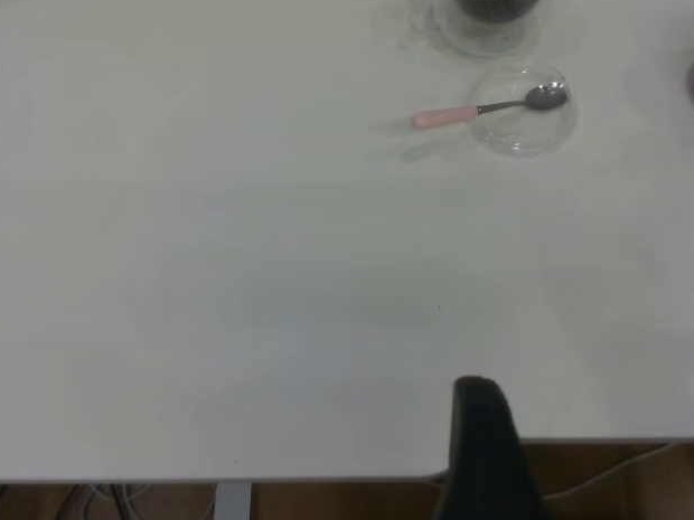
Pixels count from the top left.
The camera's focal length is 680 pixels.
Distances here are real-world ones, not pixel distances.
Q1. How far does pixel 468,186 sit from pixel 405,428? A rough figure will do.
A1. About 20 cm

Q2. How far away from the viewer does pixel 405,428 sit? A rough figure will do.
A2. About 46 cm

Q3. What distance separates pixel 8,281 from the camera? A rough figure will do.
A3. About 52 cm

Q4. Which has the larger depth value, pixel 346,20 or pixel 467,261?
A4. Pixel 346,20

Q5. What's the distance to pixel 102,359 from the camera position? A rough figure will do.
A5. About 49 cm

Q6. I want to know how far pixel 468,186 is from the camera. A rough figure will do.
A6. About 54 cm

